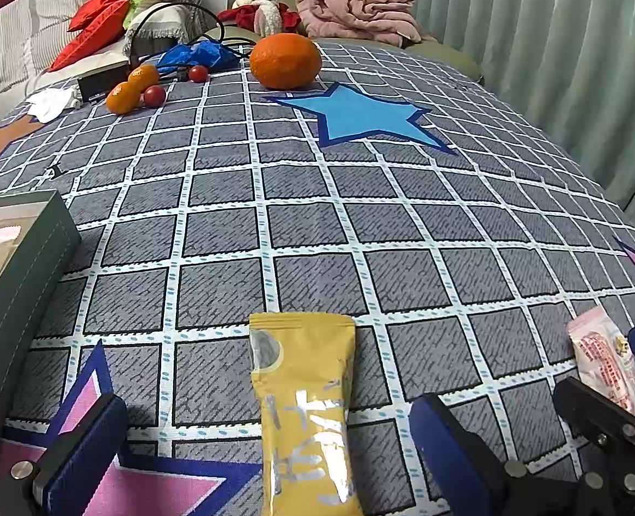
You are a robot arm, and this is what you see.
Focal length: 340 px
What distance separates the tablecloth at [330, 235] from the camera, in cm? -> 16.3cm.
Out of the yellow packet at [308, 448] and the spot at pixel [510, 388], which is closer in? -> The yellow packet at [308, 448].
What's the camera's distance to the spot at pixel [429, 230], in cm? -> 17.6cm.
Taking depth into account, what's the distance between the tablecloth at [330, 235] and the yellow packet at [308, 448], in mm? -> 102mm.
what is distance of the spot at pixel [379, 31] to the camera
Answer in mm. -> 1022mm.
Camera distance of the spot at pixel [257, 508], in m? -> 0.079m.
